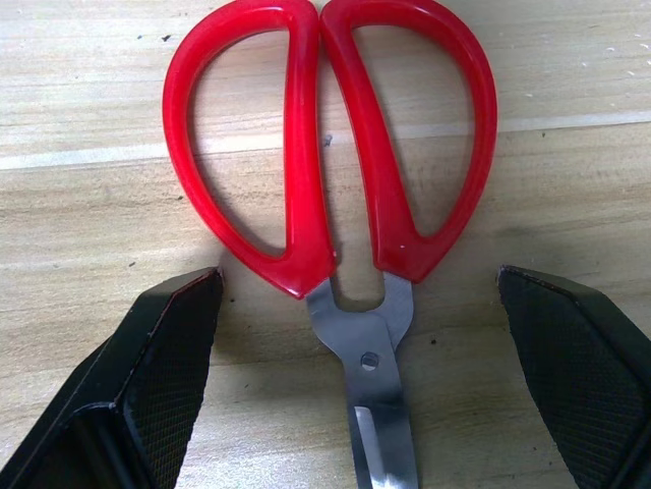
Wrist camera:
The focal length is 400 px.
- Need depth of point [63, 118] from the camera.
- approx. 11.8 cm
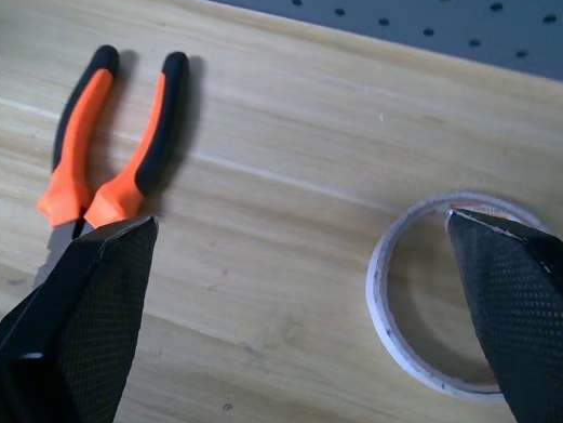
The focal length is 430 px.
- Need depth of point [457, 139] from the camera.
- approx. 22.4 cm
